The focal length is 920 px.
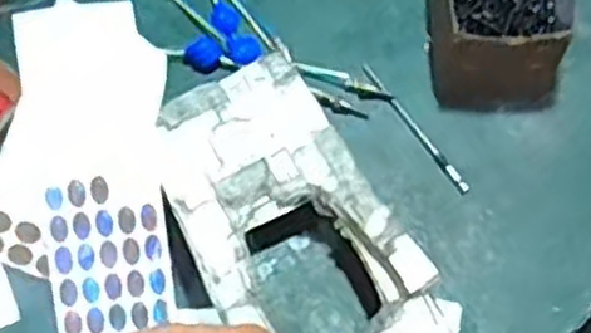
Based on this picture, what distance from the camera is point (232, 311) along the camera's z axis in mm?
693

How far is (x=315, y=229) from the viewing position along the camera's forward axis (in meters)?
0.779

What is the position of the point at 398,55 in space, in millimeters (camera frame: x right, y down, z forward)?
(93, -100, 845)

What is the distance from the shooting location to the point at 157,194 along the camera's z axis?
730 millimetres

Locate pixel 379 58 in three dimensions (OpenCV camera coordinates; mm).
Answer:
(76, -97, 842)

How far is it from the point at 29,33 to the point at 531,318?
460mm

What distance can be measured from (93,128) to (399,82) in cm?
28.2

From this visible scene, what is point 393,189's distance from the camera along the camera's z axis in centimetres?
79.7

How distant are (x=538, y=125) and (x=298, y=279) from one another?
25.3 cm

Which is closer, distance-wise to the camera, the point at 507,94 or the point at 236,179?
the point at 236,179

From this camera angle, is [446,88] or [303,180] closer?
[303,180]

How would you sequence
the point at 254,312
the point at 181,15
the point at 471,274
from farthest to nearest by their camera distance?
the point at 181,15, the point at 471,274, the point at 254,312

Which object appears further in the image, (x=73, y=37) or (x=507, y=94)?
(x=507, y=94)

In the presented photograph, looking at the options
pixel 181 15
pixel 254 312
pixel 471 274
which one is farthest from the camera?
pixel 181 15

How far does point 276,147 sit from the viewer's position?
0.739 m

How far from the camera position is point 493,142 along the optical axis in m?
0.817

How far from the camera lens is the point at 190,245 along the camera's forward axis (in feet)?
2.330

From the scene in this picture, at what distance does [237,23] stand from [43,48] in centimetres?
20.0

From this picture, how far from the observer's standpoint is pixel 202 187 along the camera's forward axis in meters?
0.725

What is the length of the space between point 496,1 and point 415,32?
75 millimetres

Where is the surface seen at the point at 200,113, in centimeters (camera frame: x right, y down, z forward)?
(-7.8, -4.3, 74.7)

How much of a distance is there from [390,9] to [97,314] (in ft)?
1.256

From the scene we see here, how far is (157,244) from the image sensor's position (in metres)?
0.737
